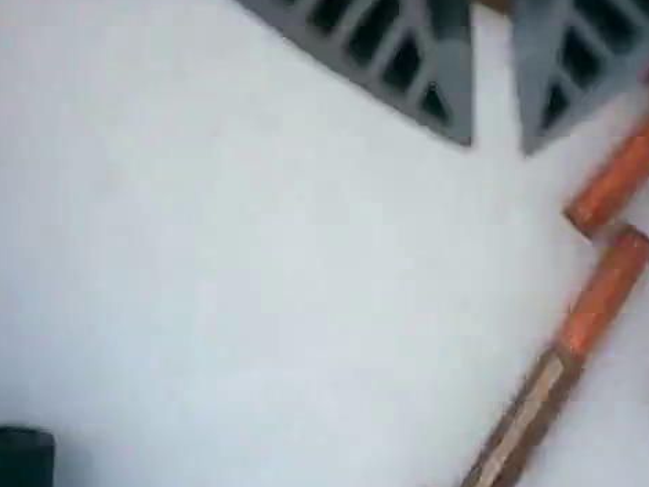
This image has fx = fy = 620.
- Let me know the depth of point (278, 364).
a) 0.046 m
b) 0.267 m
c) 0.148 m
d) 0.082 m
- b) 0.267 m
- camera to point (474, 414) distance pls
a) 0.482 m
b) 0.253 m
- b) 0.253 m
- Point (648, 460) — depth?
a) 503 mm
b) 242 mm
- b) 242 mm
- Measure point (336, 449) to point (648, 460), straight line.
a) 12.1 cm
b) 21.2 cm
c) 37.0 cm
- a) 12.1 cm
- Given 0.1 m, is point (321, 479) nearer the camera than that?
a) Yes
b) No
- b) No
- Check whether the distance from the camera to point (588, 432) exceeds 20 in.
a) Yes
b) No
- b) No
